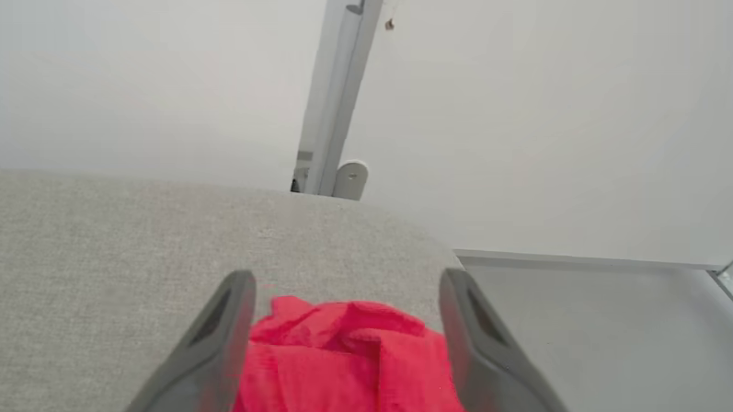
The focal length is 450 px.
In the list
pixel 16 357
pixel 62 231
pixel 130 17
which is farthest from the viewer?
pixel 130 17

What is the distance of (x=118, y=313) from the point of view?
0.261 metres

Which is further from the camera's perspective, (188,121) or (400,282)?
(188,121)

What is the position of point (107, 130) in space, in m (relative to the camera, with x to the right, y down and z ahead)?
(-0.273, -0.080, 0.457)

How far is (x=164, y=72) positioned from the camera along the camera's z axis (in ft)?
1.430

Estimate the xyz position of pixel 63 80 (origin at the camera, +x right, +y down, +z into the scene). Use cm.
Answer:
(-28.8, -12.0, 40.9)

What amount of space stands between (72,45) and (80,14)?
32mm

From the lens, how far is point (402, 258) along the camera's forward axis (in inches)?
15.27

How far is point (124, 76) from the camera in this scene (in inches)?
16.79

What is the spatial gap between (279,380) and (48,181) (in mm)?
253

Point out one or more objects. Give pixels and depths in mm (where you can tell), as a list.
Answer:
- red cloth [356,406]: 223 mm
- pale upright post [346,58]

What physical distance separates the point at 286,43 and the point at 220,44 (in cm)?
6.6

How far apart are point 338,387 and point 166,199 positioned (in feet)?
0.711

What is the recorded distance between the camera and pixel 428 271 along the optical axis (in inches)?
15.18

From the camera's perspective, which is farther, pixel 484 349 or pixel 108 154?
pixel 108 154

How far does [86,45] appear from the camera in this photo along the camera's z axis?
0.396 meters

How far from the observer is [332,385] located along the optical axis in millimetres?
224

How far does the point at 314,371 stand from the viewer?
224 millimetres
